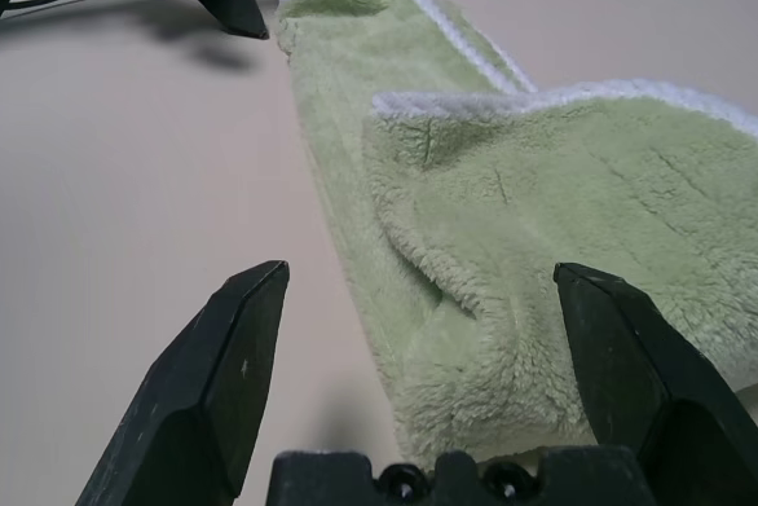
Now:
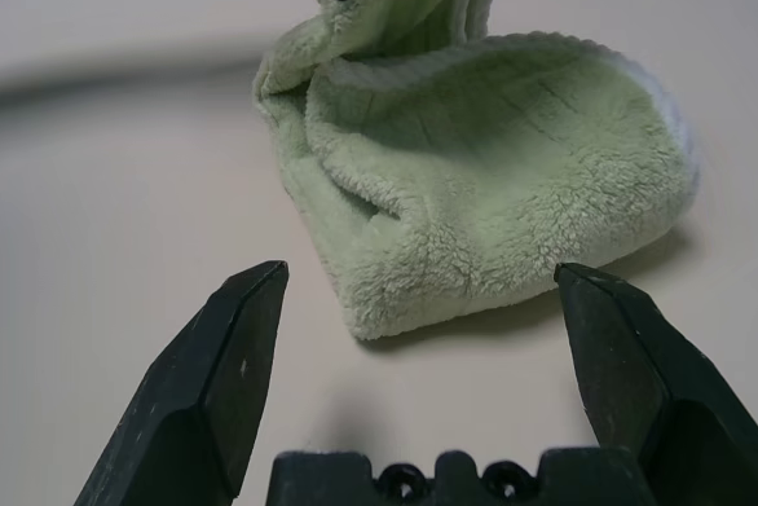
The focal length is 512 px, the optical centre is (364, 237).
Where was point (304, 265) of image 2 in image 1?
[337, 331]
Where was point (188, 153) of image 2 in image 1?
[210, 180]
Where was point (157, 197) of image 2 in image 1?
[173, 231]
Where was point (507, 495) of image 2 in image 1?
on the gripper
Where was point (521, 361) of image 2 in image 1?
hidden
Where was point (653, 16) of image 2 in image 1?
[724, 49]
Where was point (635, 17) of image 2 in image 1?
[704, 50]
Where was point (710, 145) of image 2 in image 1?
out of view
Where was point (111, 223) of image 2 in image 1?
[120, 260]
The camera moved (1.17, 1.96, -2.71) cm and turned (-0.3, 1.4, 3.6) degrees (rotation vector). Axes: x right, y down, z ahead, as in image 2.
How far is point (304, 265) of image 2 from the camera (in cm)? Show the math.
In image 1: (337, 331)
Lens distortion: small
Without the rotation = (337, 331) rotated by (0.3, -1.4, -3.6) degrees = (330, 330)
Shift in y = 330 - 265 = 65 px
Pixels from centre = 330 - 237 = 93 px
Depth = (focal length × move down - pixels from centre × move ahead) / shift = (512 × 1.96 - 93 × (-2.71)) / 65 = (1003.52 - (-252.03)) / 65 = 1255.55 / 65 = 19.3 cm
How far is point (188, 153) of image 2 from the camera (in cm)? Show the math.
In image 1: (210, 180)
Lens distortion: small
Without the rotation = (210, 180) rotated by (0.3, -1.4, -3.6) degrees = (193, 187)
Shift in y = 187 - 153 = 34 px
Pixels from centre = 187 - 237 = -50 px
Depth = (focal length × move down - pixels from centre × move ahead) / shift = (512 × 1.96 - (-50) × (-2.71)) / 34 = (1003.52 - 135.5) / 34 = 868.02 / 34 = 25.5 cm
